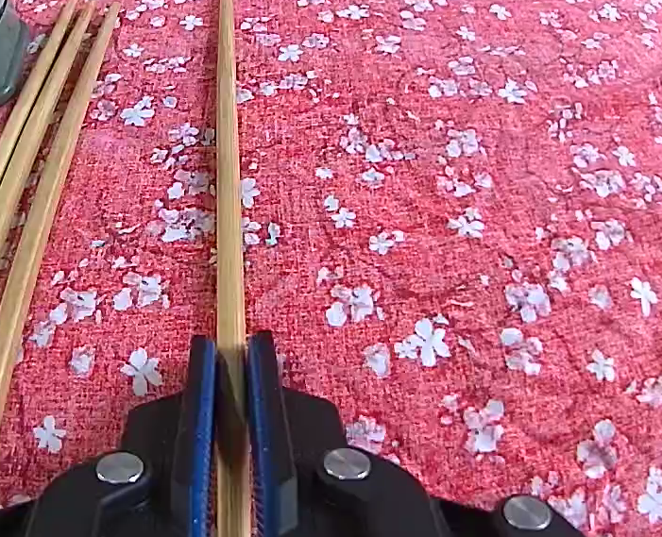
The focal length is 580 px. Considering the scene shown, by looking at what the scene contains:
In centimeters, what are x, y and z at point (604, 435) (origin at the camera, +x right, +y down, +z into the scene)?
(6.5, 3.9, 12.1)

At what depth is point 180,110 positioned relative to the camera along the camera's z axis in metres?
0.177

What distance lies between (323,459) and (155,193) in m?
0.102

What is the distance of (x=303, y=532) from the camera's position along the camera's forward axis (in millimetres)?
71

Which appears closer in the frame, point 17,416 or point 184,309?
point 17,416

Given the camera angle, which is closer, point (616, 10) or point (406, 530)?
point (406, 530)

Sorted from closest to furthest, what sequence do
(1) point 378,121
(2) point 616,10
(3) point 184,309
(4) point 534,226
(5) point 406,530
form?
1. (5) point 406,530
2. (3) point 184,309
3. (4) point 534,226
4. (1) point 378,121
5. (2) point 616,10

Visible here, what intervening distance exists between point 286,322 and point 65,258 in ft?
0.200

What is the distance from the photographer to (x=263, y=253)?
0.147 metres

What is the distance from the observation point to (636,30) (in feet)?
0.763

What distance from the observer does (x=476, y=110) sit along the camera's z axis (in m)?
0.186

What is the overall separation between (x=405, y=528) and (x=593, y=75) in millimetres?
197

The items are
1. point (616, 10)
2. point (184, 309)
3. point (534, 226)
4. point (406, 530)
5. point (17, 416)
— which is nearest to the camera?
point (406, 530)

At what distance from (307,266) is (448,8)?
144mm

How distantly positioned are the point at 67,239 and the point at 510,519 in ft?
0.420

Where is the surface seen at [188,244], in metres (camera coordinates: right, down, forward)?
(-0.037, -0.006, 0.147)

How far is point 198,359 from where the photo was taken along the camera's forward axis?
4.17 inches

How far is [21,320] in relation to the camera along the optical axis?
0.416ft

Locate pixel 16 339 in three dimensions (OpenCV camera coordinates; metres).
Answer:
(-0.074, 0.019, 0.125)

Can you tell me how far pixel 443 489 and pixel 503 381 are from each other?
0.029m

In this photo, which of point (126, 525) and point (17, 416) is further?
point (17, 416)

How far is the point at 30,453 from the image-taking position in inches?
4.41

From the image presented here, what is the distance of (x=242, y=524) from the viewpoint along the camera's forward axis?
0.353 feet
